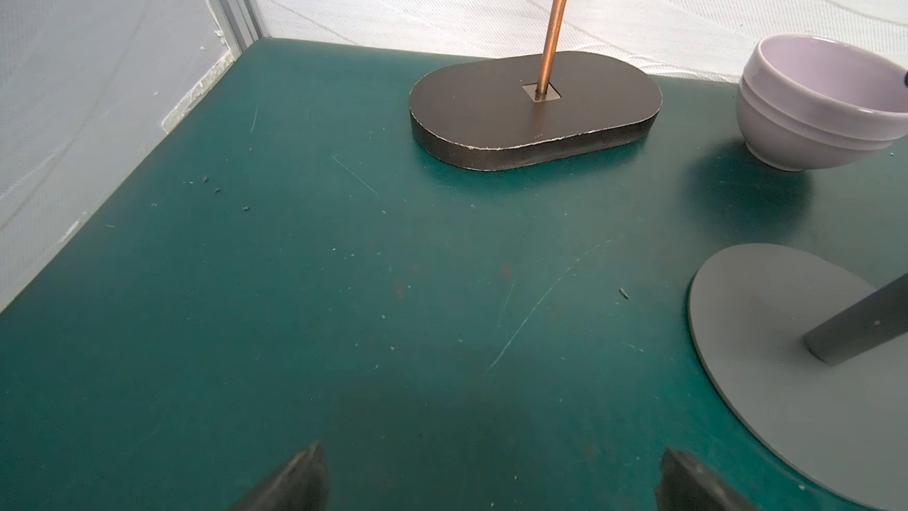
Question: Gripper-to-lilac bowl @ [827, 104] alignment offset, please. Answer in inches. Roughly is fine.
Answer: 8 right, 3 up

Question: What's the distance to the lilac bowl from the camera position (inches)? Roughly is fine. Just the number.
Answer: 9

